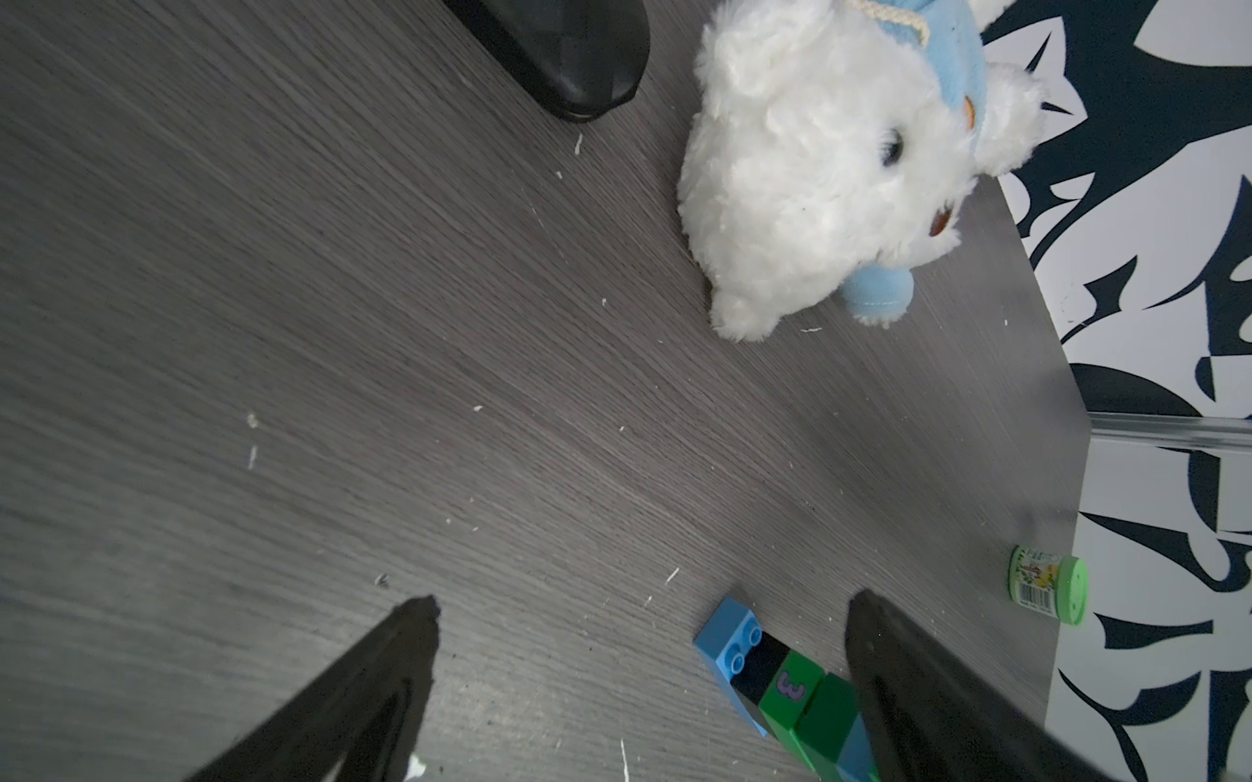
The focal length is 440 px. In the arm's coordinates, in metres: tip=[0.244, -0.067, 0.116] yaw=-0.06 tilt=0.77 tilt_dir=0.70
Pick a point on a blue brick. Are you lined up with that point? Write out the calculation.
Blue brick: pixel (731, 644)
Spot straight below the gripper: (495, 516)
Offset right in the picture ≈ 0.118 m
Offset up in the picture ≈ -0.077 m
Picture right, in the arm's axes = (cos(yaw), sin(yaw)) = (cos(-0.06), sin(-0.06)) = (0.998, -0.060)
Picture up, in the arm's axes = (-sin(yaw), cos(yaw)) = (0.060, 0.998)
Move = offset right × picture right + offset up × picture up = 0.118 × (0.998, -0.060) + (-0.077) × (0.060, 0.998) = (0.113, -0.084) m
Target = tip + move = (0.244, -0.067) + (0.113, -0.084) = (0.357, -0.151) m
Length of the move = √(0.113² + (-0.084)²) = 0.141 m
Lined up (within 0.02 m)? 0.141 ≥ 0.02, so no
